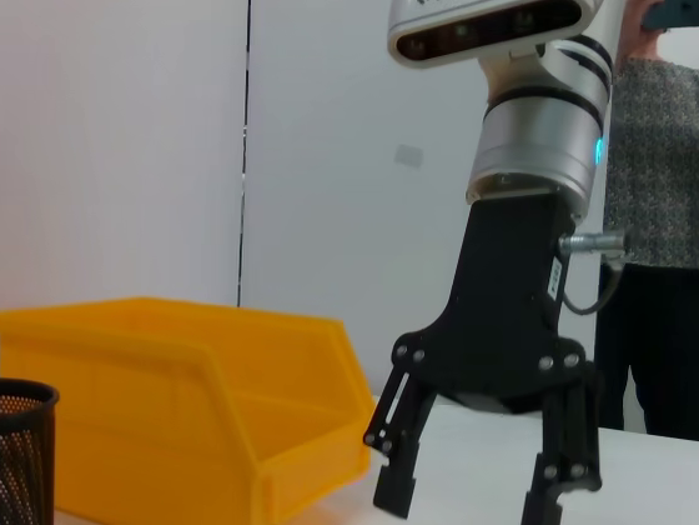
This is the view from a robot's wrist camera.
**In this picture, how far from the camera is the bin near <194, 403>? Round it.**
40 centimeters

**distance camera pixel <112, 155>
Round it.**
68 centimeters

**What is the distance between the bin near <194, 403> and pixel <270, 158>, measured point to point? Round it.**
52 centimeters

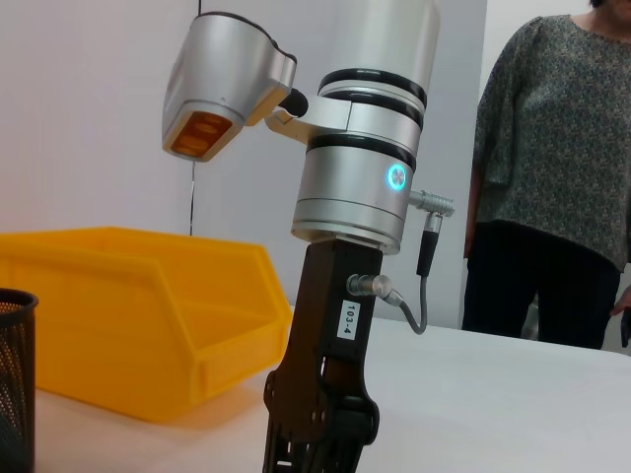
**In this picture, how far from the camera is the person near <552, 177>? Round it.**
115 centimeters

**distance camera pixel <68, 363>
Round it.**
46 centimeters

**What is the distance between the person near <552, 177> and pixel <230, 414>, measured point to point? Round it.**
90 centimeters

